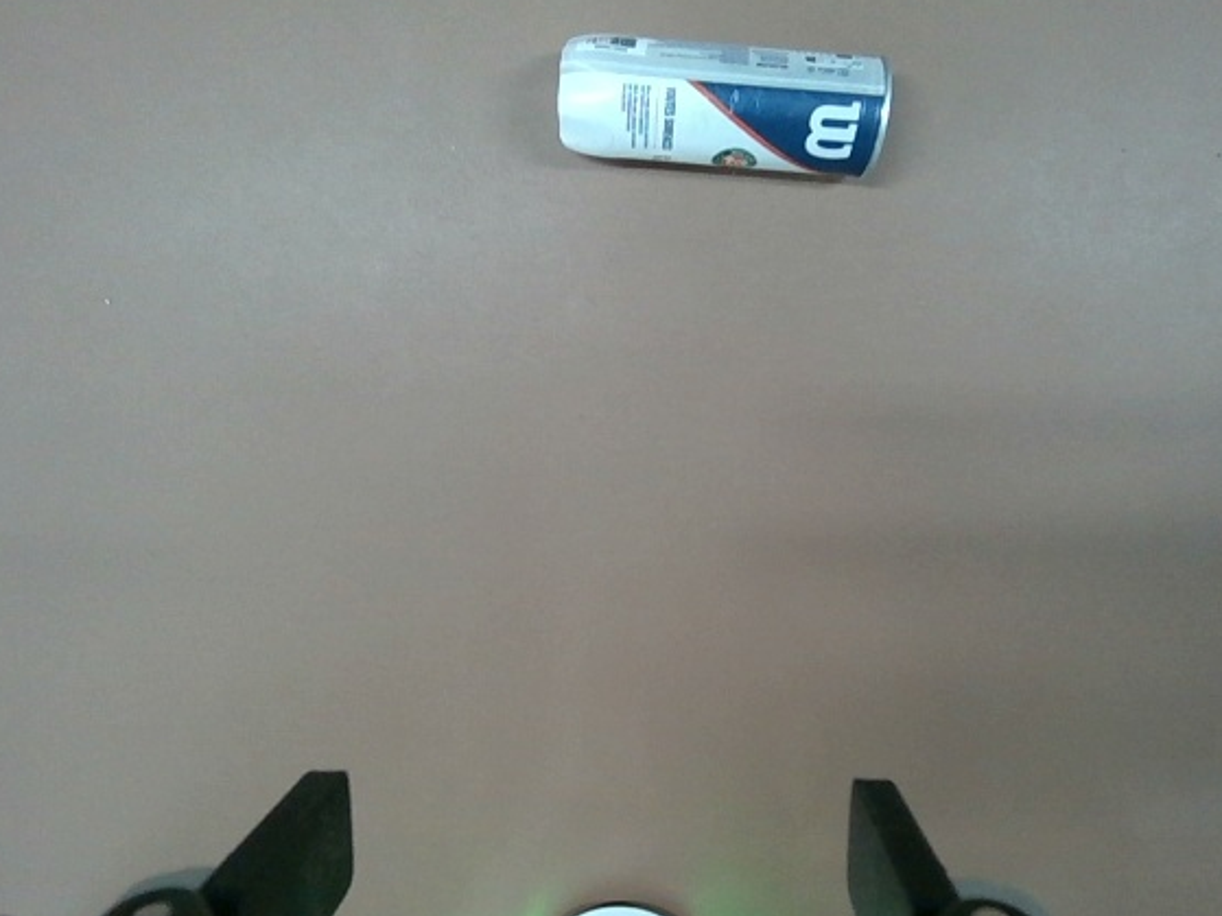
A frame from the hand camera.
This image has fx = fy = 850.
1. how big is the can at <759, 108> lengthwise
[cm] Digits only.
20.9
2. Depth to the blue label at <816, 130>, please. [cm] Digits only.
54.1
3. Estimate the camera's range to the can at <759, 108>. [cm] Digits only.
53.4
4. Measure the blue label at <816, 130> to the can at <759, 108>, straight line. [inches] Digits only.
1.6
